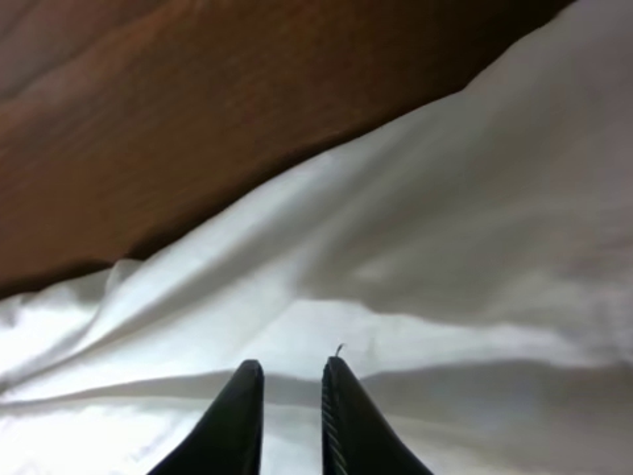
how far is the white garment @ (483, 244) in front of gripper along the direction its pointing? ~0.035 metres.
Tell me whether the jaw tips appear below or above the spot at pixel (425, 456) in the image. Above.
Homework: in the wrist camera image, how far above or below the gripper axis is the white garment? Up by 0.020 metres.
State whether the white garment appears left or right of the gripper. Right.
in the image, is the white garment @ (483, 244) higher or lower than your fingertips Higher.
